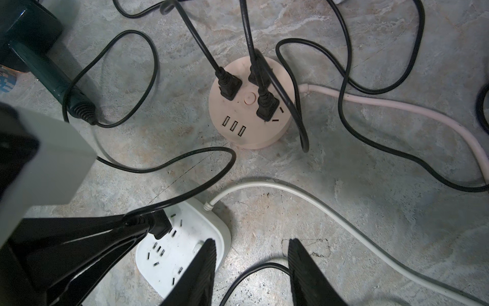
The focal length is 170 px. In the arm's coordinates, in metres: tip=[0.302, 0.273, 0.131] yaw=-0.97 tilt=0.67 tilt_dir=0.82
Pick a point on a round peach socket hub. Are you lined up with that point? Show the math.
Round peach socket hub: pixel (236, 121)
Where the gripper would land if lowered vertically: (266, 214)
Gap right in the image ≈ -0.032 m
Gap up in the image ≈ 0.105 m
Image right, in the arm's axes = (cos(yaw), sin(yaw)) = (cos(-0.97), sin(-0.97)) = (0.565, -0.825)
Image up, in the arm's axes = (-sin(yaw), cos(yaw)) = (0.825, 0.565)
Move = gap right · image right + gap up · image up = -0.032 · (0.565, -0.825) + 0.105 · (0.825, 0.565) = (0.069, 0.086) m
Target = tip + move = (0.302, 0.273) + (0.069, 0.086) = (0.371, 0.359) m
Length of the move = √(0.069² + 0.086²) = 0.110 m
Lined up (within 0.02 m)? 0.110 ≥ 0.02, so no
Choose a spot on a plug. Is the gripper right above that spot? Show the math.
Plug: pixel (230, 83)
Where the gripper would land if lowered vertically: (266, 214)
Gap right in the image ≈ -0.035 m
Gap up in the image ≈ 0.139 m
Image right, in the arm's axes = (cos(yaw), sin(yaw)) = (cos(-0.97), sin(-0.97)) = (0.565, -0.825)
Image up, in the arm's axes = (-sin(yaw), cos(yaw)) = (0.825, 0.565)
Move = gap right · image right + gap up · image up = -0.035 · (0.565, -0.825) + 0.139 · (0.825, 0.565) = (0.095, 0.107) m
Target = tip + move = (0.302, 0.273) + (0.095, 0.107) = (0.397, 0.380) m
Length of the move = √(0.095² + 0.107²) = 0.143 m
Lined up (within 0.02 m)? 0.143 ≥ 0.02, so no
